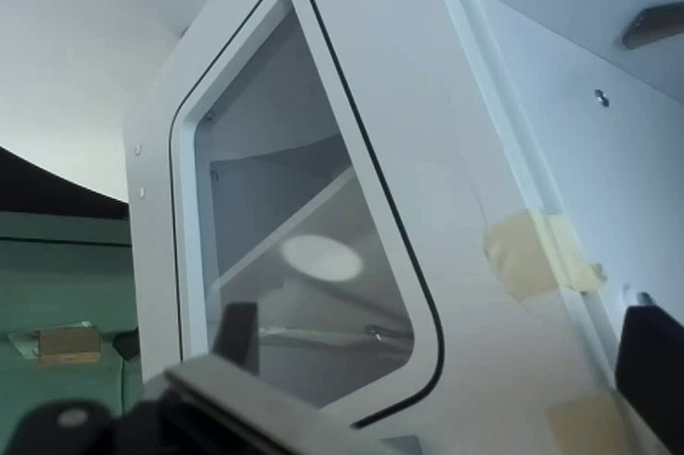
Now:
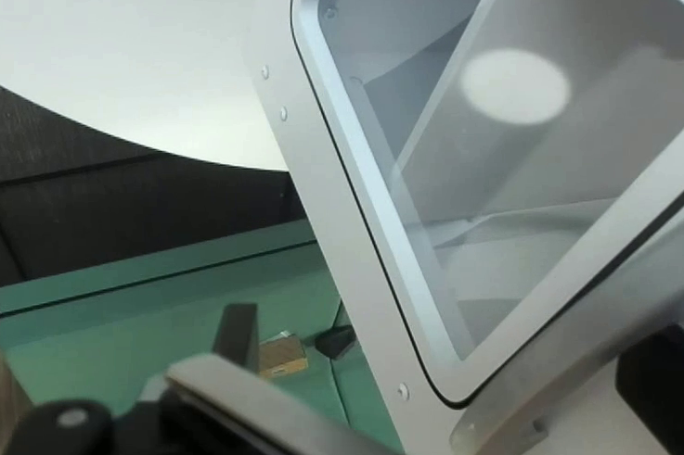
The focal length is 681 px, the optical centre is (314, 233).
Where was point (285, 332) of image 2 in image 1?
[86, 322]
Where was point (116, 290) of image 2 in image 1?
out of view
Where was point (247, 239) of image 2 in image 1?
[77, 224]
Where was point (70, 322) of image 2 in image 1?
out of view
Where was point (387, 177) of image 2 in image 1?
[207, 287]
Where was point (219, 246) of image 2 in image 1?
[46, 223]
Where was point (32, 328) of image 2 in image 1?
out of view
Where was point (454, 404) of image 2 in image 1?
out of view
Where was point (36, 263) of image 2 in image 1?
out of view
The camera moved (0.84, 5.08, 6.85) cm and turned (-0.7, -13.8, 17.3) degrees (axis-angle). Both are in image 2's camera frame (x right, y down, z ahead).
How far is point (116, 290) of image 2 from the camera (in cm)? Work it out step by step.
Match in image 1: out of view, so can't triangulate
Estimated depth: about 144.3 cm
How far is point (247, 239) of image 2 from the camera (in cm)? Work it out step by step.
Match in image 1: (77, 224)
Lens distortion: small
Corrected for the turn = (77, 224) rotated by (0.7, 13.8, -17.3) degrees = (254, 260)
Parallax in y = 260 - 239 = 21 px
Pixels from centre = 260 - 233 = 27 px
Depth = (focal length * move down - pixels from centre * move ahead) / parallax = (681 * 5.08 - 27 * 6.85) / 21 = (3459.48 - 184.95) / 21 = 3274.53 / 21 = 155.9 cm
